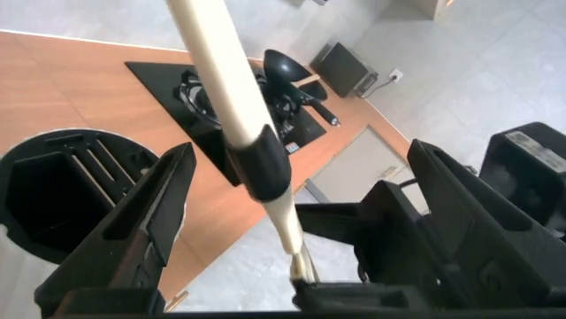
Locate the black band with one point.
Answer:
(256, 164)

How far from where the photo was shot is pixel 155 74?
30.57 inches

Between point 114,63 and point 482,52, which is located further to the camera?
point 482,52

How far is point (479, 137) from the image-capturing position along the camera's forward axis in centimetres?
182.0

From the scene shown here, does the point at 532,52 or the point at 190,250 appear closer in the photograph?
the point at 190,250

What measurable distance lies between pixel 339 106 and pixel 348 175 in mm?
644

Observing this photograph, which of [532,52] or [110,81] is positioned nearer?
[110,81]

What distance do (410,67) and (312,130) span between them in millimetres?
1165

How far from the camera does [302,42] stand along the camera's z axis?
1.43 meters

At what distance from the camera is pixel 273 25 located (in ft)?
3.74

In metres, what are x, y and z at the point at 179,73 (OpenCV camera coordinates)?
(-0.306, -0.271, 0.857)

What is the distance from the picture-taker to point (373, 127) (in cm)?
177.1

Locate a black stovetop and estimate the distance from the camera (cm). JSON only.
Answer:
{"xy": [168, 84], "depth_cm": 78.5}

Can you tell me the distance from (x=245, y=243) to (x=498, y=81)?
179.5 centimetres

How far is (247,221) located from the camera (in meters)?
0.64

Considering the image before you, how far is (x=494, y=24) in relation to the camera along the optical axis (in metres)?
1.67

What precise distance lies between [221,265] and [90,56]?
1.10m

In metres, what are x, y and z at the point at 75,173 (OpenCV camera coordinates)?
(-0.168, 0.007, 0.233)

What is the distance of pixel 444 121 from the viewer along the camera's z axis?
1.87 metres
